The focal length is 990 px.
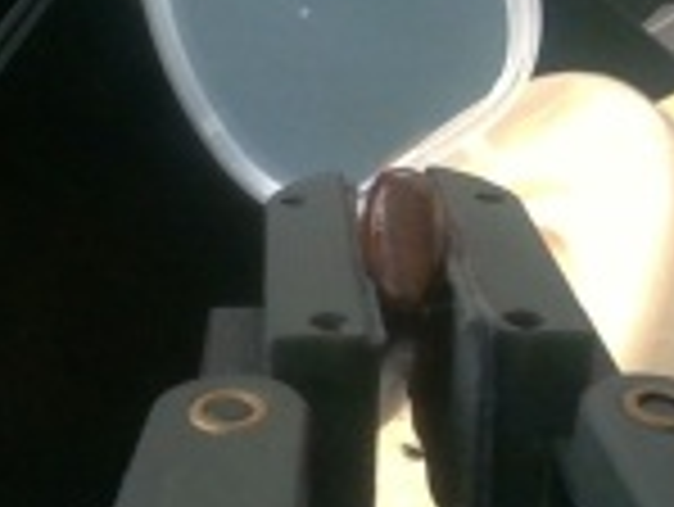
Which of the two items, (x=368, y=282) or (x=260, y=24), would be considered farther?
(x=260, y=24)

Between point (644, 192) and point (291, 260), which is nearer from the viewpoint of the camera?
point (291, 260)

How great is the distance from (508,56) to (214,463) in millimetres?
199

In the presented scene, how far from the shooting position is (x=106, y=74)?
4.569 ft

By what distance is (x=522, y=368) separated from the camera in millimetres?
79

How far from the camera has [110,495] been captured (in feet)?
4.202

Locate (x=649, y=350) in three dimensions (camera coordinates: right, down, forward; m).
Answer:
(0.058, 0.018, 0.187)

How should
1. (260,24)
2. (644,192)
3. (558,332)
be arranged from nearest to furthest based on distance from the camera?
1. (558,332)
2. (644,192)
3. (260,24)

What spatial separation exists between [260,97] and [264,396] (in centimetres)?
26.8

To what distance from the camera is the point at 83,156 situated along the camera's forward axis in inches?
53.16

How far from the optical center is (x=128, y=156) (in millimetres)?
1388

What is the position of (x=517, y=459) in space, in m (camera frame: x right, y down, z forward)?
(0.015, 0.017, 0.081)

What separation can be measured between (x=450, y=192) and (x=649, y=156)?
12.2cm

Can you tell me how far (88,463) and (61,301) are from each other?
214mm

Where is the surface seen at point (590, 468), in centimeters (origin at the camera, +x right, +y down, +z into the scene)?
(1.8, 1.5, 7.1)

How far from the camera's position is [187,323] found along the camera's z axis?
138.5 cm

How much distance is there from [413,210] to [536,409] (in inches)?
1.11

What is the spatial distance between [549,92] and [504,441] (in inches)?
7.75

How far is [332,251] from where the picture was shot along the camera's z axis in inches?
3.71

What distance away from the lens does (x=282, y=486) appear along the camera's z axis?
64 millimetres

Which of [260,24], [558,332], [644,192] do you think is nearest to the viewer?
[558,332]

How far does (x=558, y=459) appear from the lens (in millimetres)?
79

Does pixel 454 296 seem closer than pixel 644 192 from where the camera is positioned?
Yes
